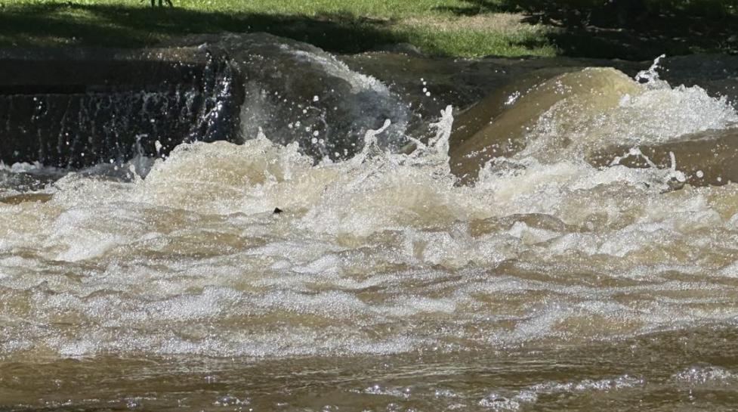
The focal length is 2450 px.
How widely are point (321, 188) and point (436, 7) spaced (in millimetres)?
18360

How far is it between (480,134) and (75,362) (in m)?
7.62

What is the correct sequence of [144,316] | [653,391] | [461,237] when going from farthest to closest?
[461,237] → [144,316] → [653,391]

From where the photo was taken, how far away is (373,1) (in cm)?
3301

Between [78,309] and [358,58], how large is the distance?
12.5m

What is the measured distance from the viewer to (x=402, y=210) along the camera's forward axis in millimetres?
13111

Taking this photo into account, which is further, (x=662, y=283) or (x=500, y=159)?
(x=500, y=159)

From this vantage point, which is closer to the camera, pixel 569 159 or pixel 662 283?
pixel 662 283

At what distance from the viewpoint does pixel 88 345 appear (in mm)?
8767

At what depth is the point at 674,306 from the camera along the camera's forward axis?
957cm

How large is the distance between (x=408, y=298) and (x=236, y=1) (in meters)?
21.8

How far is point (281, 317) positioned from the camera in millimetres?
9482

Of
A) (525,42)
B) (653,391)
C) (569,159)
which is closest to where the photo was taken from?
(653,391)

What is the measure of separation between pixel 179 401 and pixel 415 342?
1649 millimetres

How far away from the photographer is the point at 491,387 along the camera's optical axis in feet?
24.3

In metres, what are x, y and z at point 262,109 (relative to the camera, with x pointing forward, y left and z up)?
(19.63, 0.85, 0.77)

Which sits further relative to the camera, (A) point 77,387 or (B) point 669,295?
(B) point 669,295

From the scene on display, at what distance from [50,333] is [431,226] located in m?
3.86

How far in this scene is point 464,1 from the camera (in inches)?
1334

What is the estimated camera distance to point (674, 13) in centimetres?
3348

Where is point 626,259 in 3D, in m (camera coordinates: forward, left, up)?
(11.03, -1.16, -0.24)

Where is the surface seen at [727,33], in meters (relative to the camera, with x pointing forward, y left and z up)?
(31.46, -4.60, 2.21)

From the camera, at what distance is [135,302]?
9870 mm
